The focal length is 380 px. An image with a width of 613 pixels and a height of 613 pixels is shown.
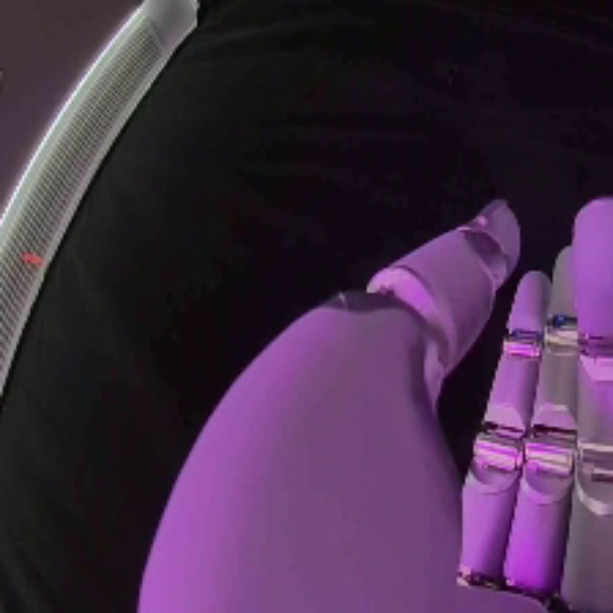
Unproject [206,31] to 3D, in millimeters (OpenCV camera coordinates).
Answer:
(-504, -977, 1558)

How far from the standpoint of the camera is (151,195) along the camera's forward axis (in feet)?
3.88

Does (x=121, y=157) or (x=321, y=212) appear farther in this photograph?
(x=121, y=157)

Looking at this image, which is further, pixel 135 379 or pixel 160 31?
pixel 160 31

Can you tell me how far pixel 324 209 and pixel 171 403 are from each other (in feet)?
1.72

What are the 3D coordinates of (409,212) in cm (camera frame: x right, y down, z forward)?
(23.7, -18.5, 86.1)

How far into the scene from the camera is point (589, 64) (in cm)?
91.4

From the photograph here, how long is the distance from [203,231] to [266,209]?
0.611ft

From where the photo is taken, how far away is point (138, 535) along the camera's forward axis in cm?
78.3

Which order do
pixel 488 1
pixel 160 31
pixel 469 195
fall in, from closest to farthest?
1. pixel 469 195
2. pixel 488 1
3. pixel 160 31

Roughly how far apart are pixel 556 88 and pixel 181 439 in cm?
128.7

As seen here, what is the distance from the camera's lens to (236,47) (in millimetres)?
1400

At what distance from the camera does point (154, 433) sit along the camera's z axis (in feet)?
2.81

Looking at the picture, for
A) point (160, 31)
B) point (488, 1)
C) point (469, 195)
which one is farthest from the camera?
point (160, 31)

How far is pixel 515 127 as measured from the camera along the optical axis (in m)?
0.88

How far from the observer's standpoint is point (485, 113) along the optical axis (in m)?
0.92

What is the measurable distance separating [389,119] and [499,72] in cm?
38.2

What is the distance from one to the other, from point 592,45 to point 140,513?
1782mm

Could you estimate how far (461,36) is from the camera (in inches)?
42.56

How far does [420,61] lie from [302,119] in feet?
1.31

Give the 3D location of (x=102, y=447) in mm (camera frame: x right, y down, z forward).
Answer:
(-541, 263, 891)

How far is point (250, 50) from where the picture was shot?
1.35 metres
